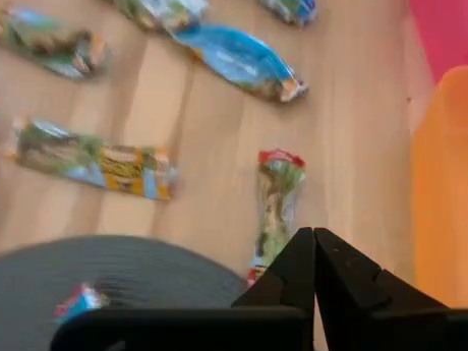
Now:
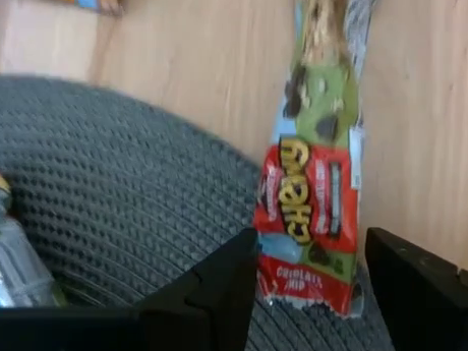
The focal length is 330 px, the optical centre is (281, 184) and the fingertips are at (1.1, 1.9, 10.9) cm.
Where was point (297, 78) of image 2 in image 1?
[261, 240]
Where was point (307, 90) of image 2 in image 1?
[268, 245]
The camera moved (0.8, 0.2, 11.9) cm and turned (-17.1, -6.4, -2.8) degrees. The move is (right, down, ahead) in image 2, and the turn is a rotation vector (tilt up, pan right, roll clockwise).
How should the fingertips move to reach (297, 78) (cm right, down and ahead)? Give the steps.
In image 1: (261, 240)
Lens distortion: small
With the camera's turn undone = (261, 240) rotated by (17.1, 6.4, 2.8) degrees = (298, 141)
Shift in y = 141 - 78 = 63 px
Pixels from centre = 141 - 184 = -43 px
Depth = (focal length × move down - pixels from centre × move ahead) / shift = (330 × 0.2 - (-43) × 11.9) / 63 = (66 - (-511.7)) / 63 = 577.7 / 63 = 9.2 cm
Right of the camera = (x - centre x) × depth / focal length = (297 - 281) × 9.2 / 330 = 0.4 cm
Down from the camera = (y - centre y) × depth / focal length = (78 - 184) × 9.2 / 330 = -3.0 cm
Offset = (right, down, depth) - fingertips = (0.4, -3.0, 9.2) - (1.1, 1.9, 10.9) = (-0.7, -4.9, -1.7) cm
Would closing now pinch that exact spot? no
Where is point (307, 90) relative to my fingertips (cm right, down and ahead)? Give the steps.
In image 1: (268, 245)
Lens distortion: small
With the camera's turn undone = (268, 245) rotated by (17.1, 6.4, 2.8) degrees = (305, 146)
Shift in y = 146 - 90 = 56 px
Pixels from centre = 146 - 184 = -38 px
Depth = (focal length × move down - pixels from centre × move ahead) / shift = (330 × 0.2 - (-38) × 11.9) / 56 = (66 - (-452.2)) / 56 = 518.2 / 56 = 9.3 cm
Right of the camera = (x - centre x) × depth / focal length = (307 - 281) × 9.3 / 330 = 0.7 cm
Down from the camera = (y - centre y) × depth / focal length = (90 - 184) × 9.3 / 330 = -2.6 cm
Offset = (right, down, depth) - fingertips = (0.7, -2.6, 9.3) - (1.1, 1.9, 10.9) = (-0.4, -4.5, -1.6) cm
Would closing now pinch that exact spot? no
